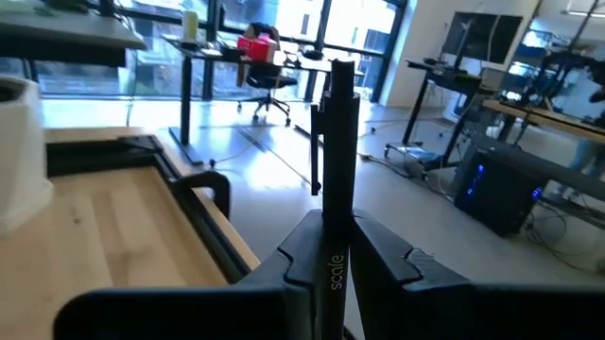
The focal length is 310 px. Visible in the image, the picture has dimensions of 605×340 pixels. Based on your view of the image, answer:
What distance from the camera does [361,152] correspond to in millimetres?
3287

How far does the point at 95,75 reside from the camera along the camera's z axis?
119.44 inches

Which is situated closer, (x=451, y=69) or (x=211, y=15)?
(x=451, y=69)

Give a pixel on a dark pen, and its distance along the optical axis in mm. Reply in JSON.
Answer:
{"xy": [338, 142], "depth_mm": 92}

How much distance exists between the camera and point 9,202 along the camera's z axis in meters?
0.310

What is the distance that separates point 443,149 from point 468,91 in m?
1.123

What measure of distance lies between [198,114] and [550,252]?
3318 millimetres

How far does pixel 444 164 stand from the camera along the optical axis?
315.8cm

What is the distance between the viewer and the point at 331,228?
0.097m

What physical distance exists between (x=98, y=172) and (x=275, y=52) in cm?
214.9

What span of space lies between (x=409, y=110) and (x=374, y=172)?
3.129 metres

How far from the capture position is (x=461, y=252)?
2.013 m

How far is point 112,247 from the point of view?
12.93 inches

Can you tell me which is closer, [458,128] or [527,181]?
[527,181]

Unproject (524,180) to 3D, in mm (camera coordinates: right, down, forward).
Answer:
(1542, 72, 2190)

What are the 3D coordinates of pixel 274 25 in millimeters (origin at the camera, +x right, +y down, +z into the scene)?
(-416, -1783, 3756)

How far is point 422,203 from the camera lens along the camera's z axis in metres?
2.533

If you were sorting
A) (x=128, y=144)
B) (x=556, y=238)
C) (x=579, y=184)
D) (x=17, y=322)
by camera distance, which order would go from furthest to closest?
(x=556, y=238), (x=579, y=184), (x=128, y=144), (x=17, y=322)
